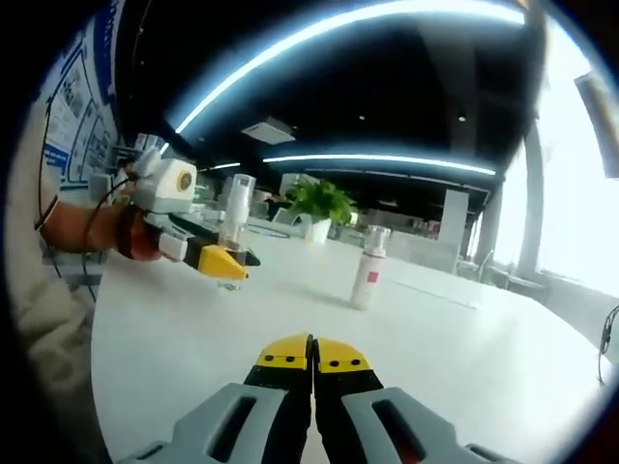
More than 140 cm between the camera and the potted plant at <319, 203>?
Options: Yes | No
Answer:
No
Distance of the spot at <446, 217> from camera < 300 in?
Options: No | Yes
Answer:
Yes
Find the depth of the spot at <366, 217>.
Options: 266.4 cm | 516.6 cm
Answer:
516.6 cm
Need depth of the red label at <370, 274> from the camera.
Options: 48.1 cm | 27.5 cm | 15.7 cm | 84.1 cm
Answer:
27.5 cm
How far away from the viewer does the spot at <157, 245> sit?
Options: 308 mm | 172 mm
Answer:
172 mm
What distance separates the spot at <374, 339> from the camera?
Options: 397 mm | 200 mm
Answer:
200 mm
